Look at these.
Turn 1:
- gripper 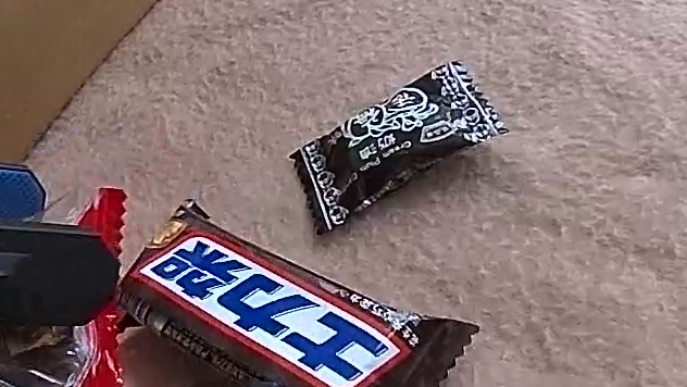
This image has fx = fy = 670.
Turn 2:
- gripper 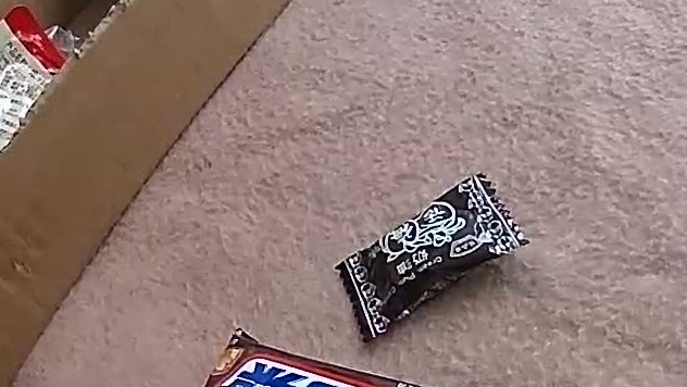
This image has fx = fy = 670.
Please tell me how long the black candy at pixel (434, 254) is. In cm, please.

Roughly 5.0 cm.

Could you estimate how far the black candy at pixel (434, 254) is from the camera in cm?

Roughly 17.5 cm.

